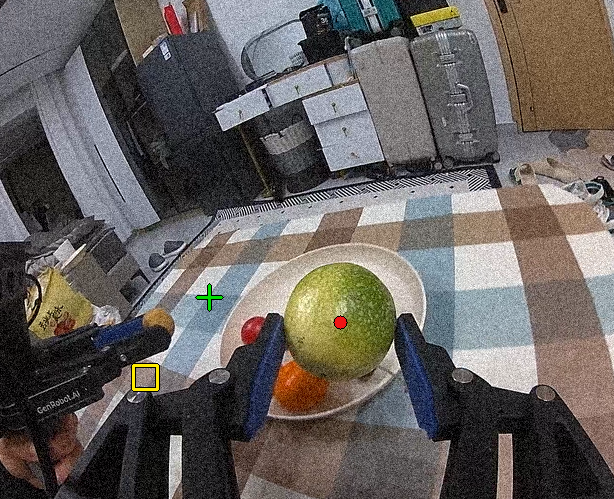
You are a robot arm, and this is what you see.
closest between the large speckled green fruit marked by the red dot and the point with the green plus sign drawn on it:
The large speckled green fruit marked by the red dot
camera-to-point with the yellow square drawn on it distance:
33.5 centimetres
